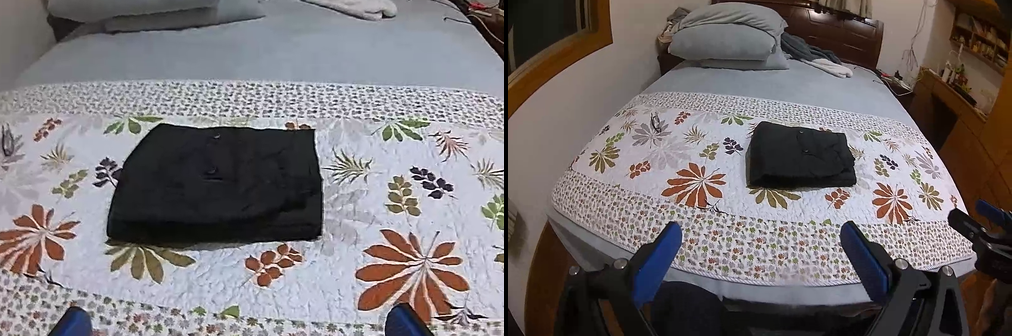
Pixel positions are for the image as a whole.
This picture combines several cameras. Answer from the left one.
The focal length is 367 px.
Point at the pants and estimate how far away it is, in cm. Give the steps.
Location: (218, 185)
Edges: (117, 183), (322, 190)
Size in the image = √((322 - 117)² + (190 - 183)²) = 205 px
True size ≈ 34.5 cm
Depth = focal length × true size / size in the image = 367 × 34.5 / 205 = 61.8 cm
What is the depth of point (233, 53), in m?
1.044
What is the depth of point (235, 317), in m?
0.447
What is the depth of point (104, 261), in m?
0.525
